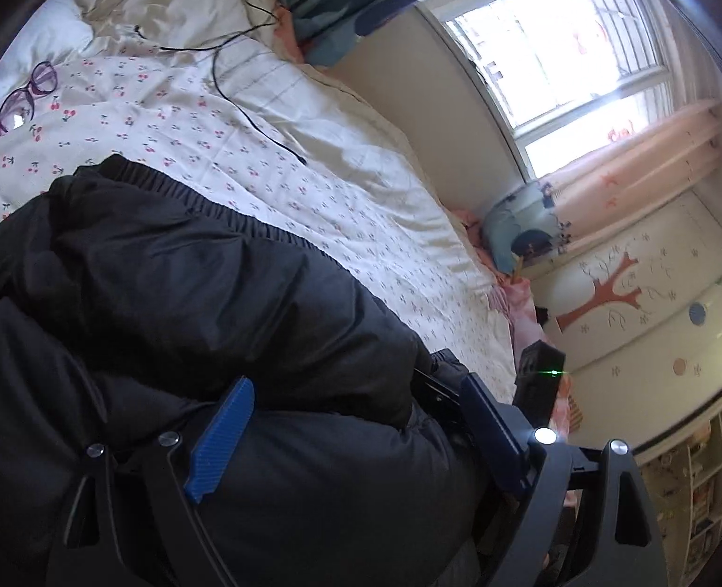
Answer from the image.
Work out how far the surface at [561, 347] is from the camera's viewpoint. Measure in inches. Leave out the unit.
53.8
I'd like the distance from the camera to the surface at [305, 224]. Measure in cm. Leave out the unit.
39.5
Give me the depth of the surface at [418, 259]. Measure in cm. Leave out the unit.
69.7
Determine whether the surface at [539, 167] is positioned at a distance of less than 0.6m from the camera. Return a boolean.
False
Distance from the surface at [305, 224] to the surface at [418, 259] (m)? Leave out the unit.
0.374
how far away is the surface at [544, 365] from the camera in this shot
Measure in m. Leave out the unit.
0.198
